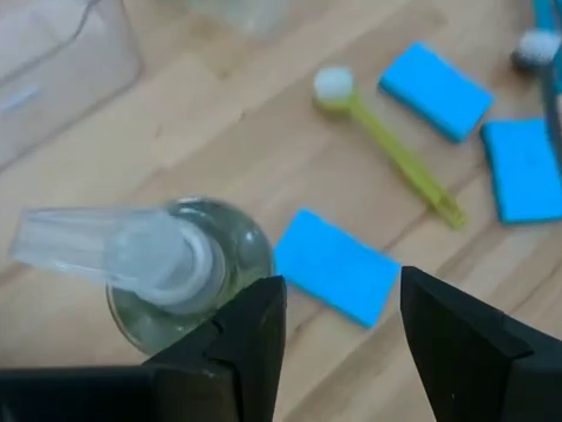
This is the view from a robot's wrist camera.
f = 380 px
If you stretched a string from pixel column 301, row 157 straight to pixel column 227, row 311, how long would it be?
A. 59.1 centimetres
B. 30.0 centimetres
B
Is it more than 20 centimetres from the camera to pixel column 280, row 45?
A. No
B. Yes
B
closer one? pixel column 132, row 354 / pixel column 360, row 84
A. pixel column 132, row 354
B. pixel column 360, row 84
A
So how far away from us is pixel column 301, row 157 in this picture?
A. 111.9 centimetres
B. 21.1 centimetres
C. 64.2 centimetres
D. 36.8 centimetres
D
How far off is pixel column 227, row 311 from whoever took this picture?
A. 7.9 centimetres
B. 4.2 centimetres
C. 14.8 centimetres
A
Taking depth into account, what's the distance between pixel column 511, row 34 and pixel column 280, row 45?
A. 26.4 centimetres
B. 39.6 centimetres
A
